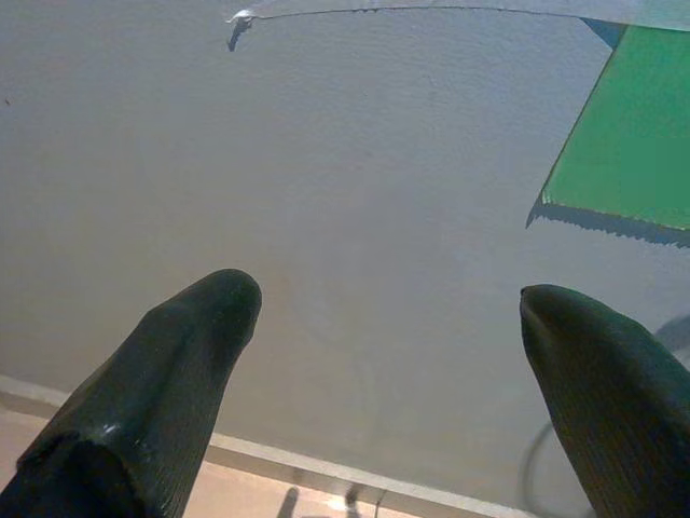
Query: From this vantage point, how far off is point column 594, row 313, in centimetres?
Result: about 8.1 centimetres
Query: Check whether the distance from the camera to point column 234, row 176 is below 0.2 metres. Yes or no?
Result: no
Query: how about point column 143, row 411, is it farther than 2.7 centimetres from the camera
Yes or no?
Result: yes
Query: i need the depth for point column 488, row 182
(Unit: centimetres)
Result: about 28.2 centimetres
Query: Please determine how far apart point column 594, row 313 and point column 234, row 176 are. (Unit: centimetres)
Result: about 28.1 centimetres
